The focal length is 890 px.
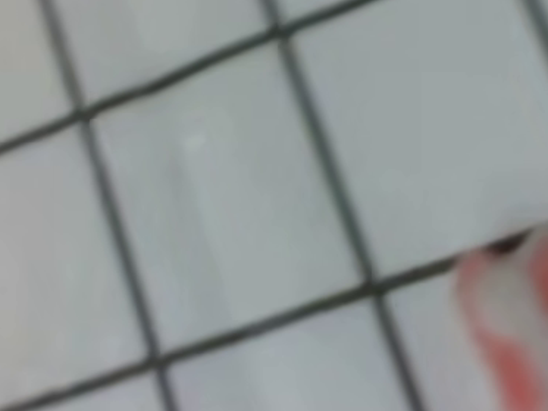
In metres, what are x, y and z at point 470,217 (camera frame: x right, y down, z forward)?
(0.032, 0.002, 0.144)

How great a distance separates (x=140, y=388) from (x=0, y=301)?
33 millimetres

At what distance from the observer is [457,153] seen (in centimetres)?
14.7

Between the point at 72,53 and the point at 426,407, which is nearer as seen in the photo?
the point at 426,407

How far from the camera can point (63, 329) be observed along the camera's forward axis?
16.1cm

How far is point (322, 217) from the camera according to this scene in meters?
0.151

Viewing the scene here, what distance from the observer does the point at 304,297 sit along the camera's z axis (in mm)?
150

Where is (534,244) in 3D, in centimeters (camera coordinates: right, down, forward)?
(4.0, 0.6, 13.8)

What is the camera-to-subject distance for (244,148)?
6.19 inches

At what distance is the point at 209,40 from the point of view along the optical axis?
0.162 metres

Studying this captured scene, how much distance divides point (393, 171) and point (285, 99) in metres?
0.023

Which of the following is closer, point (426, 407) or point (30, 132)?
point (426, 407)

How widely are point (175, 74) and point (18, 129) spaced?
1.29 inches

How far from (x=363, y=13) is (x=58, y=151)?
6.1 cm

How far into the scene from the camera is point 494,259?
0.140 meters

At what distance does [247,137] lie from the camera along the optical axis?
0.516ft

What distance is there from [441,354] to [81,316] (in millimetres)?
65

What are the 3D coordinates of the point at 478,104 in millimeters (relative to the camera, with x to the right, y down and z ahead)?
(33, -16, 147)

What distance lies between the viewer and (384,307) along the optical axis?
146 millimetres
